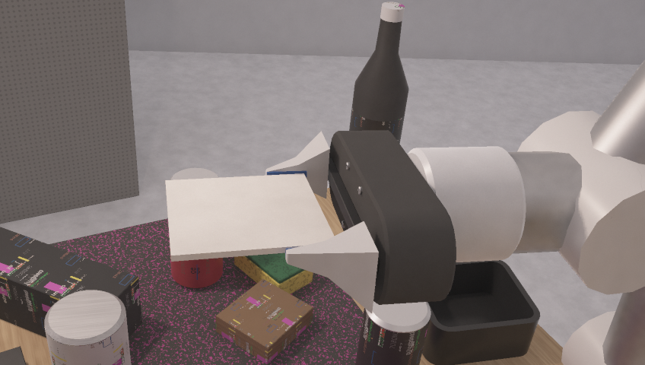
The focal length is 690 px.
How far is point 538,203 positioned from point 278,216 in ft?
0.513

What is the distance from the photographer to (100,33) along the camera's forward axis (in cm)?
212.3

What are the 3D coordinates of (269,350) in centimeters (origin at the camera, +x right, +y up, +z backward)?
(-5.8, -18.4, -75.1)

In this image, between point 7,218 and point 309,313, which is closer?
point 309,313

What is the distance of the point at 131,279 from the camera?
75.2 centimetres

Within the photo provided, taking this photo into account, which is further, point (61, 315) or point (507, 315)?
point (507, 315)

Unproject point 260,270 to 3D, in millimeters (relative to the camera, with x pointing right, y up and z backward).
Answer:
(-77, -109, -852)

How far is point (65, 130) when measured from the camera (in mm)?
2235

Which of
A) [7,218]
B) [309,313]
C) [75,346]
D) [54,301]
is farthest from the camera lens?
[7,218]

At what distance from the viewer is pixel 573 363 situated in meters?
0.629

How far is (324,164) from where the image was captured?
0.462 metres

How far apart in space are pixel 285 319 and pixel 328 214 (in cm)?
25.5

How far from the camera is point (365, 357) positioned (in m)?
0.695

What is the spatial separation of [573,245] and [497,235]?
0.049m

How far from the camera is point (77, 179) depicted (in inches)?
92.43

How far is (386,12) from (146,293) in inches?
18.41

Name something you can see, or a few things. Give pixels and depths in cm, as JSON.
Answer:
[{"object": "bin", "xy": [480, 304], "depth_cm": 86.9}, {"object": "tile", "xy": [242, 216], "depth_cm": 40.3}, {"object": "box", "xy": [264, 320], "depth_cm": 78.0}]

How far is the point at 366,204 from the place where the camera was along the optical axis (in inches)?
15.26
